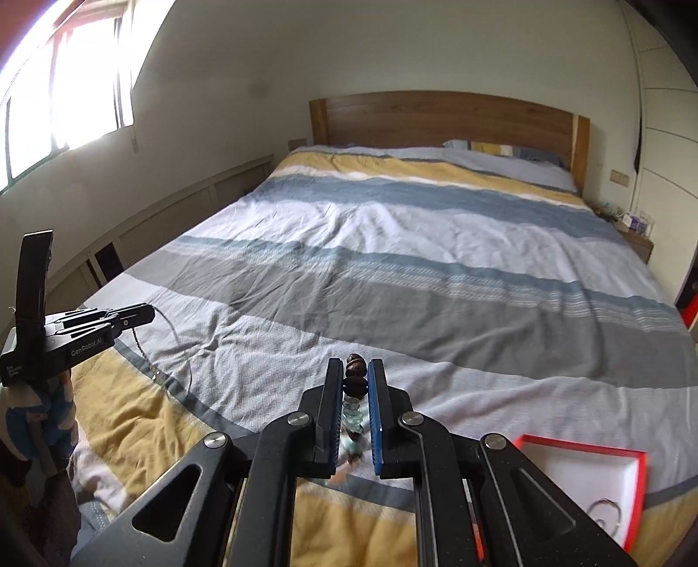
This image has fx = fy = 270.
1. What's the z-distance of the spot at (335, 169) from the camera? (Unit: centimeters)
125.9 cm.
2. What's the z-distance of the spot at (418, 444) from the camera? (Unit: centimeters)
7.0 cm.
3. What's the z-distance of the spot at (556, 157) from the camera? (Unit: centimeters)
108.7 cm.
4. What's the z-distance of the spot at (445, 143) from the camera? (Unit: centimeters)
137.4 cm.
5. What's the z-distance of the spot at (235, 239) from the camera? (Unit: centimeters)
73.3 cm.
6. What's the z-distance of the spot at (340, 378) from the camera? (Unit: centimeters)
10.5 cm.
